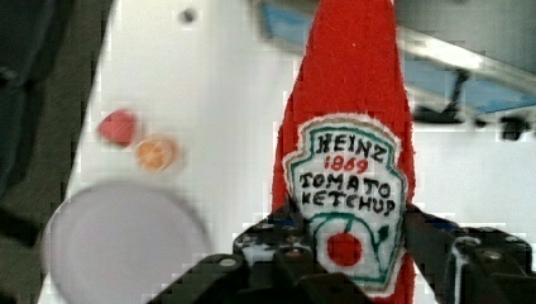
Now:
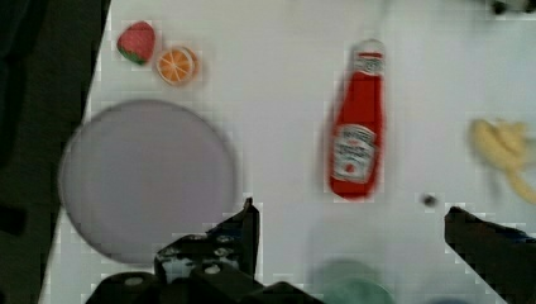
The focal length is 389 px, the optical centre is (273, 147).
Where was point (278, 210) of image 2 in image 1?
hidden
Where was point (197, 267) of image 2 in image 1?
on the gripper
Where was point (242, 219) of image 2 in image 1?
on the gripper
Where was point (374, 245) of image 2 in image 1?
hidden
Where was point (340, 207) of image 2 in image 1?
hidden
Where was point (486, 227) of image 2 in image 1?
on the gripper
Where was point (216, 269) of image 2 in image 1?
on the gripper
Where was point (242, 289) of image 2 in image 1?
on the gripper
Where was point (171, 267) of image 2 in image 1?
on the gripper
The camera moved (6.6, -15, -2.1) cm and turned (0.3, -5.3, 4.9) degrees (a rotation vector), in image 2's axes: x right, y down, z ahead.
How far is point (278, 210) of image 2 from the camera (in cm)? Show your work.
In image 1: hidden, so can't triangulate
Depth by eye ≈ 50.4 cm
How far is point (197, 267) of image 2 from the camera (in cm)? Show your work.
In image 1: it moves with the camera, so can't triangulate
Depth by eye ≈ 10.3 cm
